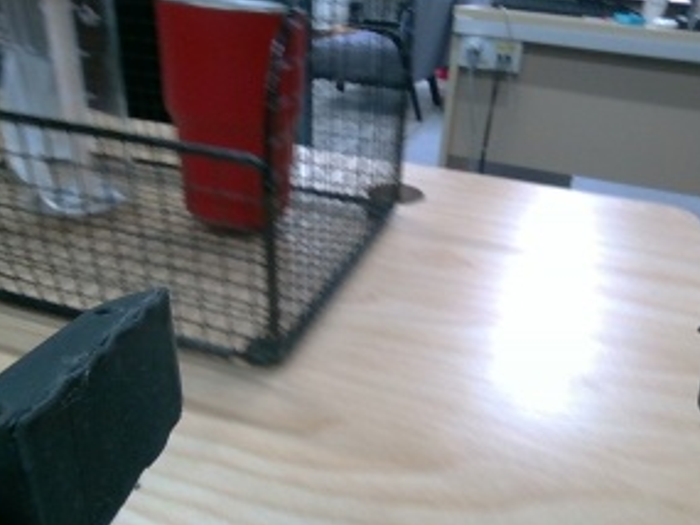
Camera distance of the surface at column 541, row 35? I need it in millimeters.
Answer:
I'd estimate 1415 mm.
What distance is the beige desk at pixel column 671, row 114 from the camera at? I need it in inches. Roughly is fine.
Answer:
About 55 in.
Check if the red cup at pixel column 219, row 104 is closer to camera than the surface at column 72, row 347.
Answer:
no
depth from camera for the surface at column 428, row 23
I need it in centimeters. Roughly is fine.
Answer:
Looks like 343 cm.
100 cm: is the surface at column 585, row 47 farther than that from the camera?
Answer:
yes
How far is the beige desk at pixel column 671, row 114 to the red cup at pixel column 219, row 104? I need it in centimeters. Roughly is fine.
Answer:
I get 148 cm.
